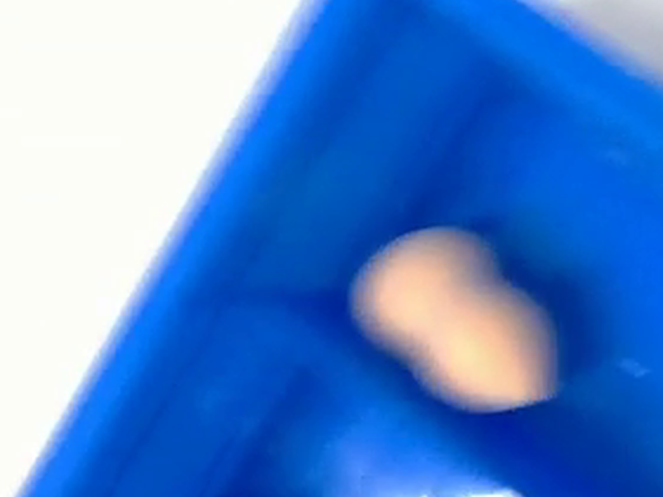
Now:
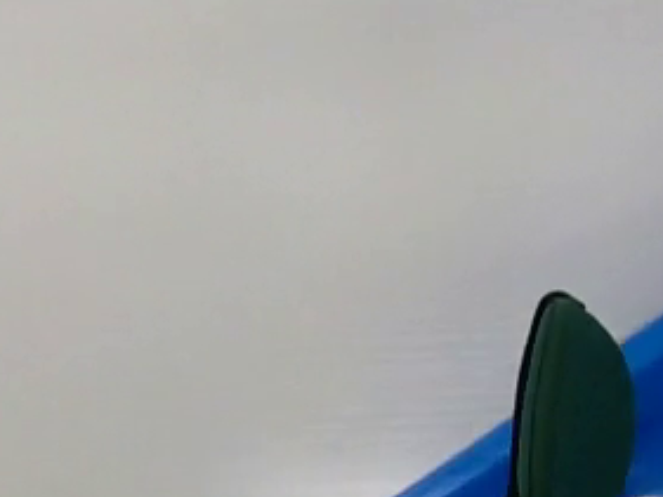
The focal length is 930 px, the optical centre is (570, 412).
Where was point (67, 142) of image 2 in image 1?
out of view
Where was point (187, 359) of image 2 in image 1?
out of view
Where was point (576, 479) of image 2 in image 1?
moved
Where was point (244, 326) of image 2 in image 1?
out of view
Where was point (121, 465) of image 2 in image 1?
out of view
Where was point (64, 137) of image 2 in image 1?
out of view
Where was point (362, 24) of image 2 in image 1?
out of view
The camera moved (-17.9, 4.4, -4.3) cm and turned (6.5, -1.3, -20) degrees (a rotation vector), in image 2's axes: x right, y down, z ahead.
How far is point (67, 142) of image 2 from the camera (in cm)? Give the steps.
In image 1: out of view, so can't triangulate
Depth ≈ 42.6 cm
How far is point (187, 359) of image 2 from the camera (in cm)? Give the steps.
In image 1: out of view, so can't triangulate
Depth ≈ 39.9 cm
